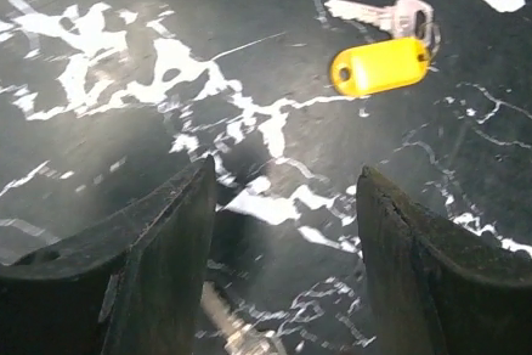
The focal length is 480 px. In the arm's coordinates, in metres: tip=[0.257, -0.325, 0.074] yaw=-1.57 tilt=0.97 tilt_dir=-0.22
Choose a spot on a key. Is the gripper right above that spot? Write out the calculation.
Key: at (253, 351)
Going straight down, the gripper lands at: (243, 164)
Gap right in the picture ≈ 0.005 m
Gap up in the picture ≈ -0.079 m
Picture right, in the arm's axes = (cos(yaw), sin(yaw)) = (cos(-1.57), sin(-1.57)) = (0.001, -1.000)
Picture up, in the arm's axes = (-sin(yaw), cos(yaw)) = (1.000, 0.001)
Move = gap right × picture right + gap up × picture up = 0.005 × (0.001, -1.000) + (-0.079) × (1.000, 0.001) = (-0.079, -0.005) m
New position = tip + move = (0.257, -0.325) + (-0.079, -0.005) = (0.178, -0.330) m
Distance to move = √((-0.079)² + (-0.005)²) = 0.079 m
Lined up (within 0.02 m)? 0.079 ≥ 0.02, so no
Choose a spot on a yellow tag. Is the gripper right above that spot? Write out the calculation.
Yellow tag: at (385, 66)
Going straight down, the gripper lands at: (243, 164)
Gap right in the picture ≈ 0.064 m
Gap up in the picture ≈ 0.044 m
Picture right, in the arm's axes = (cos(yaw), sin(yaw)) = (cos(-1.57), sin(-1.57)) = (0.001, -1.000)
Picture up, in the arm's axes = (-sin(yaw), cos(yaw)) = (1.000, 0.001)
Move = gap right × picture right + gap up × picture up = 0.064 × (0.001, -1.000) + 0.044 × (1.000, 0.001) = (0.044, -0.064) m
New position = tip + move = (0.257, -0.325) + (0.044, -0.064) = (0.301, -0.389) m
Distance to move = √(0.044² + (-0.064)²) = 0.078 m
Lined up (within 0.02 m)? 0.078 ≥ 0.02, so no
